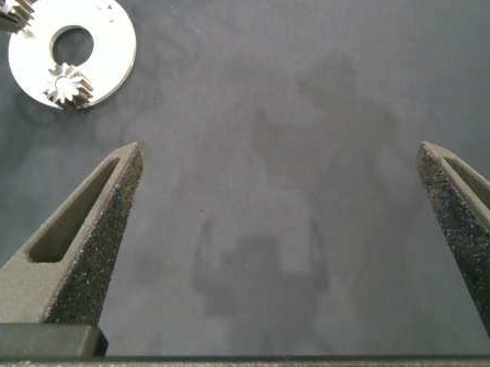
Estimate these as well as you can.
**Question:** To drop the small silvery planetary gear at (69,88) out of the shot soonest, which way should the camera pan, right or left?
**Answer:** Right.

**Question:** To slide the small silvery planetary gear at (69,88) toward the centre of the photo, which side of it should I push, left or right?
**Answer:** Left.

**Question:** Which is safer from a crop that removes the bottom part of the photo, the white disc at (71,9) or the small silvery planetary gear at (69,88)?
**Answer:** The white disc.

